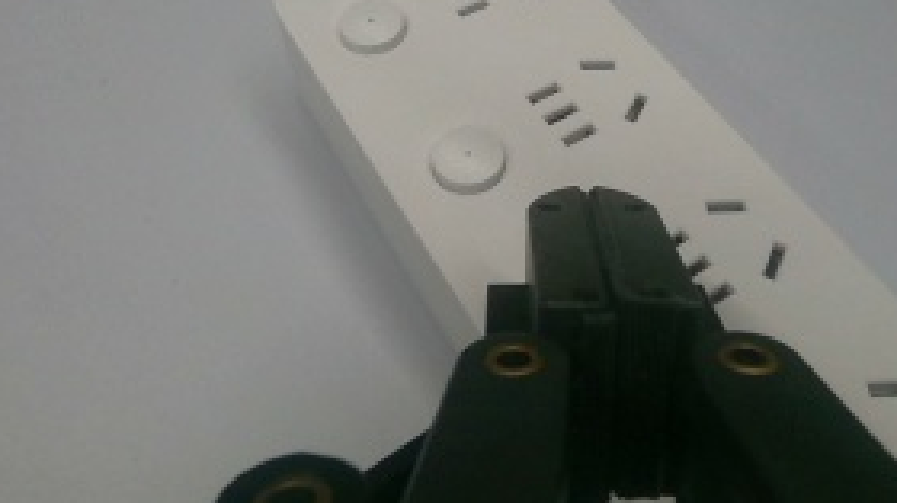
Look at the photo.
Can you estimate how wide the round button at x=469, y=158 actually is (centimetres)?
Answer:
1.4 centimetres.
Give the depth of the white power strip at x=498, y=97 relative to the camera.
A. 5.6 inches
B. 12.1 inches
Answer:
A.
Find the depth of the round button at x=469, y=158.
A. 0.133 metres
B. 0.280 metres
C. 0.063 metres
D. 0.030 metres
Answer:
A.
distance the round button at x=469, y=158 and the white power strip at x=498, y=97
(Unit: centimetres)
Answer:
1.7 centimetres.
